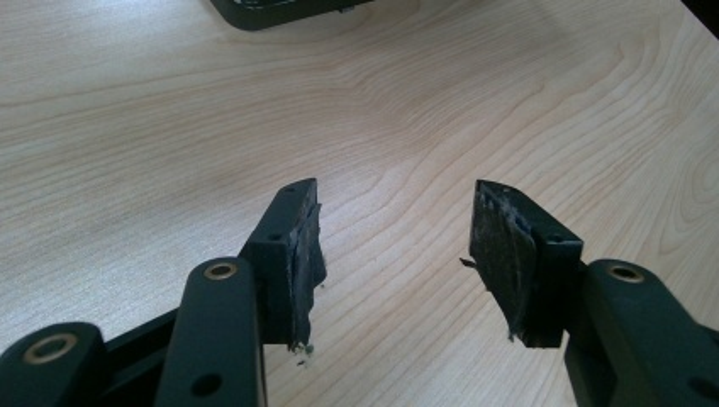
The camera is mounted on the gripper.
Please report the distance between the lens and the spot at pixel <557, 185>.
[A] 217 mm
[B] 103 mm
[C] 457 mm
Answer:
A
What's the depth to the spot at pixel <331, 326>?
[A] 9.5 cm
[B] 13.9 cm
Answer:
B
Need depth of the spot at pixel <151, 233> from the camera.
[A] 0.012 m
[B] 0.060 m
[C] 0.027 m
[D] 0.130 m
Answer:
D
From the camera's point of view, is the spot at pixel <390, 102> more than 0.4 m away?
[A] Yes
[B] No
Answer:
B
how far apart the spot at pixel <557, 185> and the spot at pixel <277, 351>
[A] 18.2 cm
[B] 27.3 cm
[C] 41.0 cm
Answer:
A
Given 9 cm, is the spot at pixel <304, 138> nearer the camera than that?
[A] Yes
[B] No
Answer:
B
